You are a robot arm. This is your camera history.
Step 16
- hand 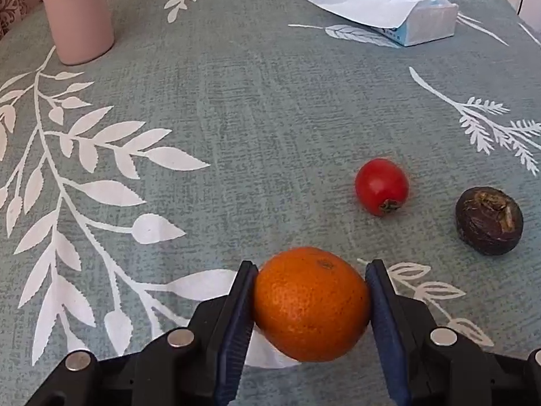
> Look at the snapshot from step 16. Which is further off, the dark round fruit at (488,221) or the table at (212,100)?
The table.
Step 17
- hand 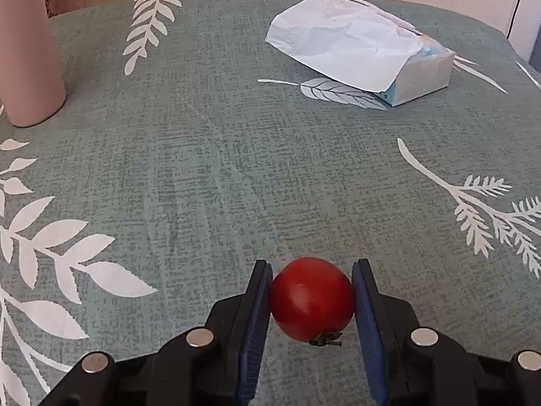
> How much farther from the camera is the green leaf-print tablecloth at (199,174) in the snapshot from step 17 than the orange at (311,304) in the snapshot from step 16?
11.8 cm.
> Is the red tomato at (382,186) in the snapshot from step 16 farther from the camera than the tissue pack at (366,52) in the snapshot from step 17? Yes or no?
No.
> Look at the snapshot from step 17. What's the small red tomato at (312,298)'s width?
2.9 cm.
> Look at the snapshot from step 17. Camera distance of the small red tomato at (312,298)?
10.7 cm.
